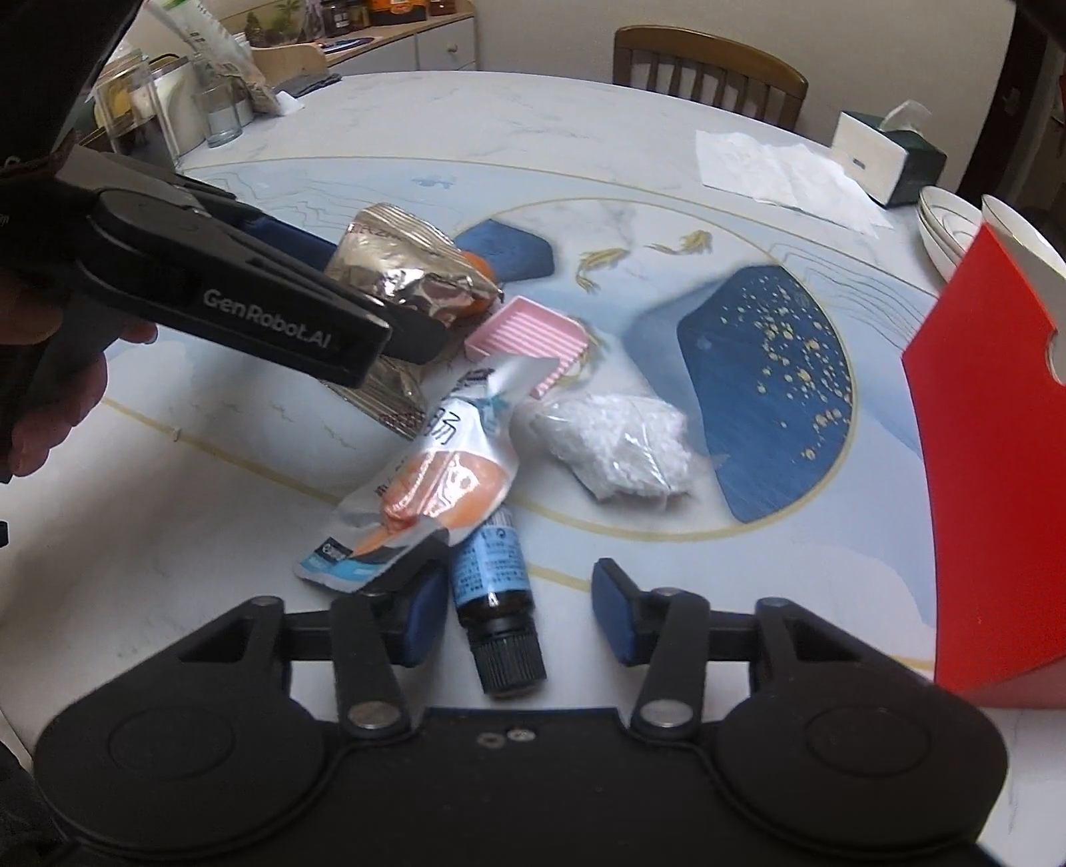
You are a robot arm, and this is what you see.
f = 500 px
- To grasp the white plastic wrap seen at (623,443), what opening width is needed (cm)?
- 5.2 cm
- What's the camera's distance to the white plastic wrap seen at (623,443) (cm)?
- 17.4 cm
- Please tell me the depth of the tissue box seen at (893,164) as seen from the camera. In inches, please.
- 12.4 in
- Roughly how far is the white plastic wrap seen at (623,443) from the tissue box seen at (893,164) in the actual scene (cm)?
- 45.1 cm
